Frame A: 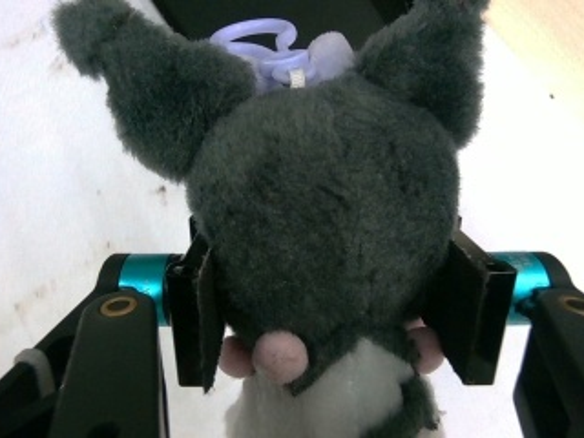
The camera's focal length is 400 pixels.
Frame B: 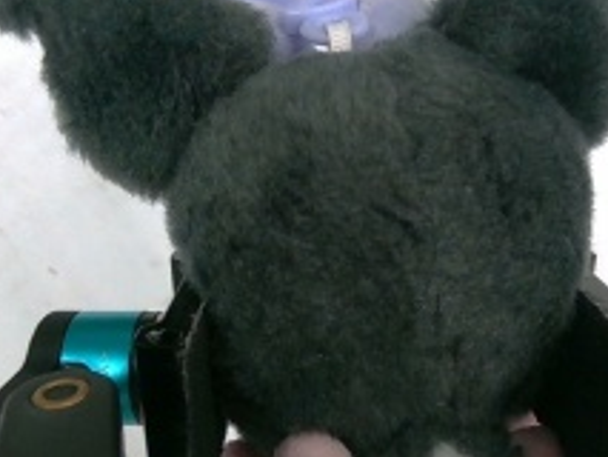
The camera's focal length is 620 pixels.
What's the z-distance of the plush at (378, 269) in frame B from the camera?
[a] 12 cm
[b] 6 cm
b
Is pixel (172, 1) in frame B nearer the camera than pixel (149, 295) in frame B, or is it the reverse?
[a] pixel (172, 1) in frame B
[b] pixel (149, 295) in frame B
a
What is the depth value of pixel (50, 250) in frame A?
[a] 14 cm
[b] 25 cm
b
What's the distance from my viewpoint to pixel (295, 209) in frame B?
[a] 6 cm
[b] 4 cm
a
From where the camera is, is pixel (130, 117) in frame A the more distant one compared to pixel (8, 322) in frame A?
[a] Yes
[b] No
b
